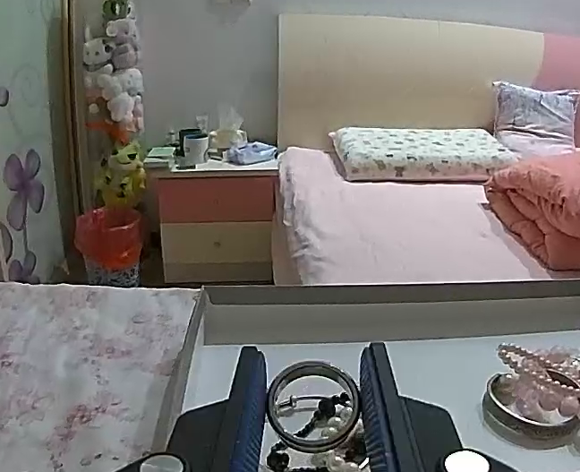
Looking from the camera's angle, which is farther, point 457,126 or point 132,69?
point 457,126

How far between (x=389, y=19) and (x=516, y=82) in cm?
63.0

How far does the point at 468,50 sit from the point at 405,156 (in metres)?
0.681

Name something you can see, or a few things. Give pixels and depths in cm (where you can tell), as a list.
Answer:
- silver bangle (312, 399)
- pink bed (405, 232): 145.8 cm

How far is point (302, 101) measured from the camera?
86.98 inches

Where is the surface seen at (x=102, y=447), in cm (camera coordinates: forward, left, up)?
(27.6, 10.4, -11.6)

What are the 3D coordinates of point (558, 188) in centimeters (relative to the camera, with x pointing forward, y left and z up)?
(122.8, -65.2, 11.3)

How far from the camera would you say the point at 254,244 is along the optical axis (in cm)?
210.3

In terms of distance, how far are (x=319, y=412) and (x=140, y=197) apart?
1.950 m

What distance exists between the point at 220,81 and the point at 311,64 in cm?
38.1

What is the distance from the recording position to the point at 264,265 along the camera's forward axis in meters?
2.131

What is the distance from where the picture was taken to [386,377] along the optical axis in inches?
4.13

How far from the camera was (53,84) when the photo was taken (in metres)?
1.981

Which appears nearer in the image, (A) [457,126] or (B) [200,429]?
(B) [200,429]

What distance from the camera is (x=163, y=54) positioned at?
217.0 centimetres

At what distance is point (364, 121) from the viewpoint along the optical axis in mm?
2245

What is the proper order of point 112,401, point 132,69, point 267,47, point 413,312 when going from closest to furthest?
1. point 112,401
2. point 413,312
3. point 132,69
4. point 267,47

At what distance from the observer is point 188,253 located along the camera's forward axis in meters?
2.110
